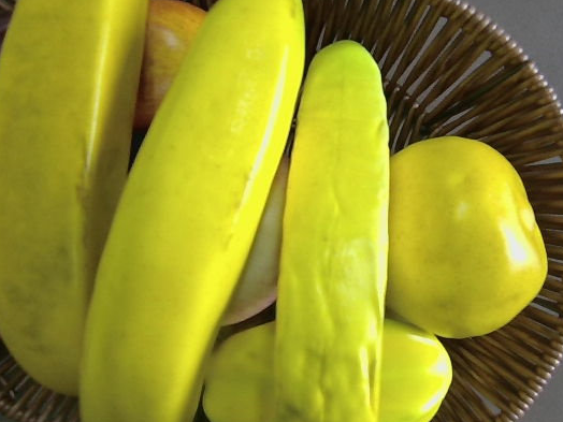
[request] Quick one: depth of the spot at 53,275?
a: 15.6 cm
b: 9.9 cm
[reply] a
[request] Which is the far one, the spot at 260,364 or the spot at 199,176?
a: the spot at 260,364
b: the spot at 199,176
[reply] a
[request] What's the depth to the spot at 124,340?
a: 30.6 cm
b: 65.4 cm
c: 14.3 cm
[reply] c
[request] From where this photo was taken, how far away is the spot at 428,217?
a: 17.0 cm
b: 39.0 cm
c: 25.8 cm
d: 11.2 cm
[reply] a
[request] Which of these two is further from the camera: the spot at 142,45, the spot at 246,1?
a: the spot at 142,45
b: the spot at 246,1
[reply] a
